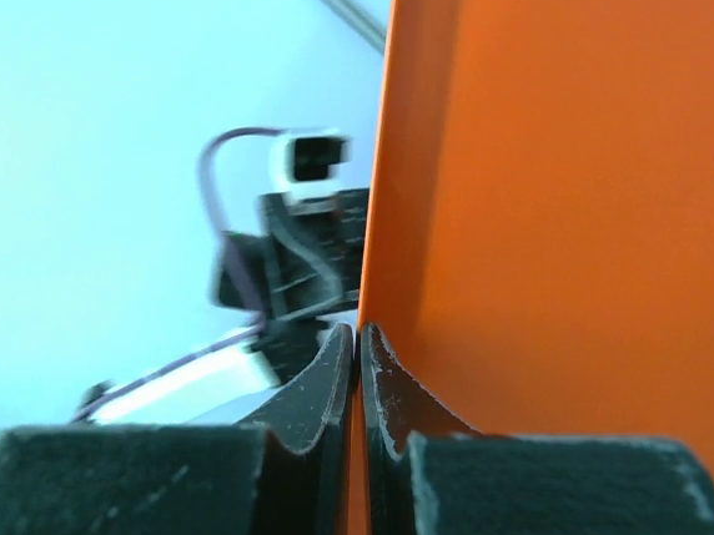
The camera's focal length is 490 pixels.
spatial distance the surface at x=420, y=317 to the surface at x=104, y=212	77 centimetres
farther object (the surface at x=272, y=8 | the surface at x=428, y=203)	the surface at x=272, y=8
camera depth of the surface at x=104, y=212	78 centimetres
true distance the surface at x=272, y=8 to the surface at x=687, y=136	82 centimetres
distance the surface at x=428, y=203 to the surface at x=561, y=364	7 centimetres
